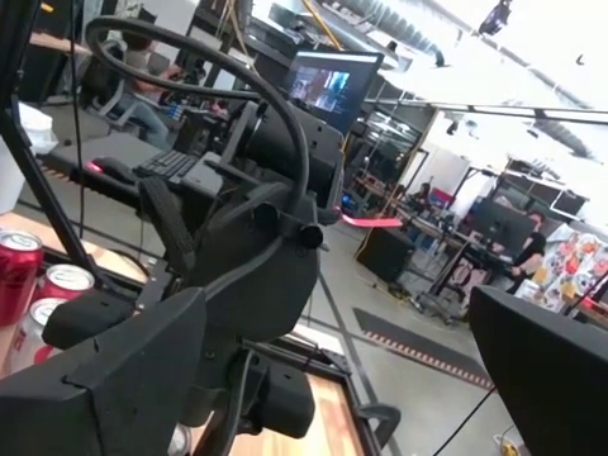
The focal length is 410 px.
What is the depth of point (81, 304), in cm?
27.5
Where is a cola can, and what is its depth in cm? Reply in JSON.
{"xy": [66, 280], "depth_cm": 49.7}
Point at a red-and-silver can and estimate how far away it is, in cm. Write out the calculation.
Position in the image: (15, 246)
Edge pixels: (8, 325), (17, 231)
Span in the image = √((17 − 8)² + (325 − 231)²) = 94 px
Real span ≈ 12.7 cm
Depth = focal length × real span ÷ span in the image = 410 × 12.7 ÷ 94 = 55.4 cm
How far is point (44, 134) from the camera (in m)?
2.353
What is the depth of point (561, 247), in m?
4.864
